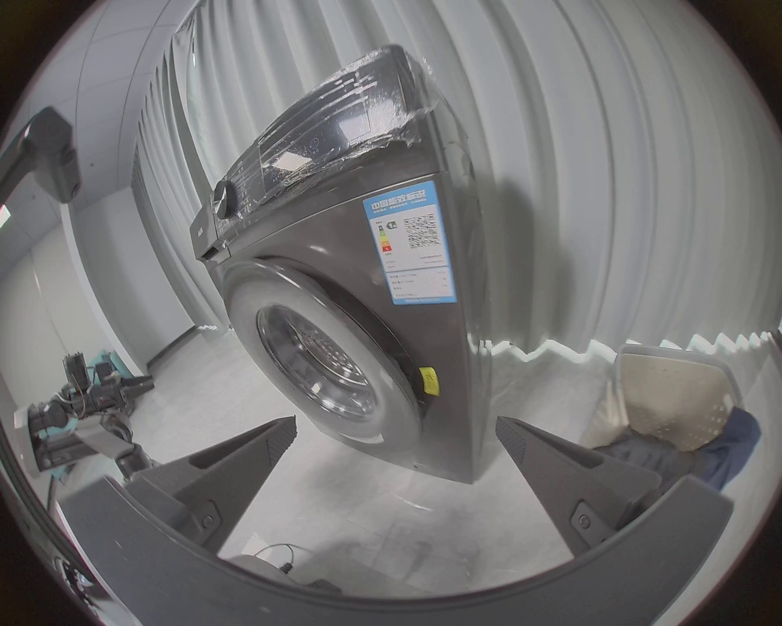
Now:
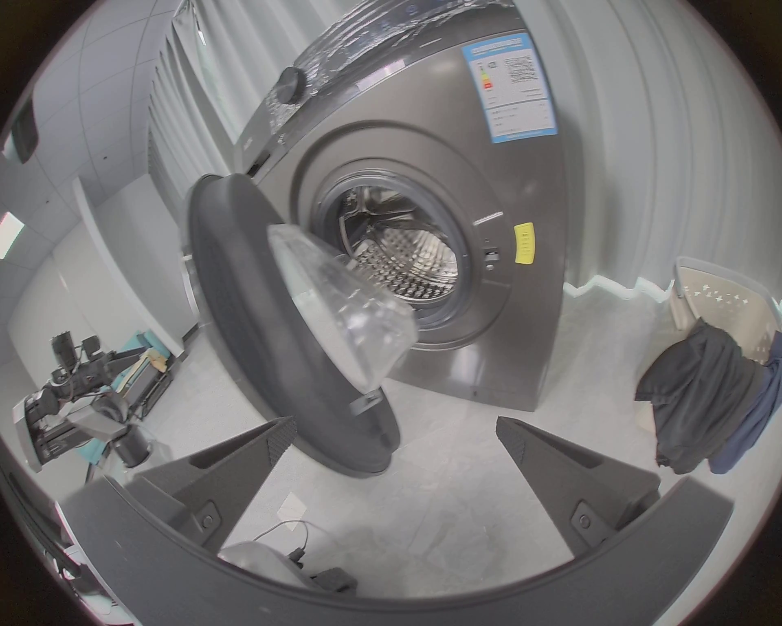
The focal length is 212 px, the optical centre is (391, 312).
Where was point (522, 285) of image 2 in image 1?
[433, 406]
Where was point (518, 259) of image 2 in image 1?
[427, 390]
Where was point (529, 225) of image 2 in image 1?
[431, 369]
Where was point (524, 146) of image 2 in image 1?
[422, 309]
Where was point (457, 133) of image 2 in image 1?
[362, 287]
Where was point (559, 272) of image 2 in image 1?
[464, 402]
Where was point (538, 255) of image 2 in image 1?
[443, 390]
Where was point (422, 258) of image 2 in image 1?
hidden
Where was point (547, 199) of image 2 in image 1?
[447, 352]
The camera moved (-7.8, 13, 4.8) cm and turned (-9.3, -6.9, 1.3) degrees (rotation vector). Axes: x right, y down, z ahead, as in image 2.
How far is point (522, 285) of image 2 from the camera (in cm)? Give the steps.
In image 1: (433, 406)
Lens distortion: too large to triangulate
Depth ≈ 26.8 cm
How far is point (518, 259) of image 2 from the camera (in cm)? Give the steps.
In image 1: (427, 390)
Lens distortion: too large to triangulate
Depth ≈ 24.8 cm
